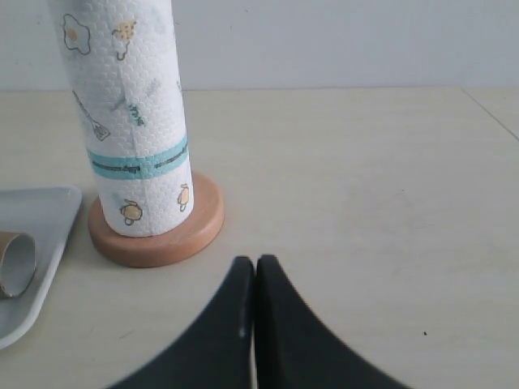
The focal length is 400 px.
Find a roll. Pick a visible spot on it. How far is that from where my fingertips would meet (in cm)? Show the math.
Where the fingertips would meet: at (256, 283), depth ≈ 12.0 cm
Roll: at (117, 44), depth ≈ 26.0 cm
Forward = object depth − fingertip depth = 26.0 − 12.0 = 14.0 cm
Right of the fingertips ≈ -9.0 cm
Down from the fingertips ≈ -11.8 cm
Total distance = √(forward² + right² + down²) = √(14.0² + (-9.0)² + (-11.8)²) = 20.4 cm
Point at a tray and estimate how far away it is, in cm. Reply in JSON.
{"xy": [44, 212], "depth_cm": 40.7}
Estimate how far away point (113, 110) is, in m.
0.284
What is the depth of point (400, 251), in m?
0.364
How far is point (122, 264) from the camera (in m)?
0.352
